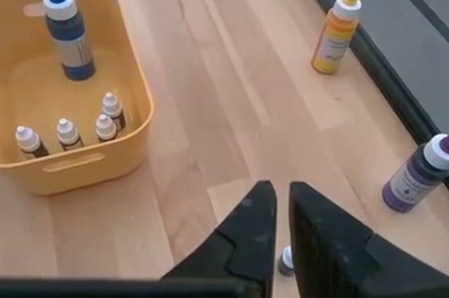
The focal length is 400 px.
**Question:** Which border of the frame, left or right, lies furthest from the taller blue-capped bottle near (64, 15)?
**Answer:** right

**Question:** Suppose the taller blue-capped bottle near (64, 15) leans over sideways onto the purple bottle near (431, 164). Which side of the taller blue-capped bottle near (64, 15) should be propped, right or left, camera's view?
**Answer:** right

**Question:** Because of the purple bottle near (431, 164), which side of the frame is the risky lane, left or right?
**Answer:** right

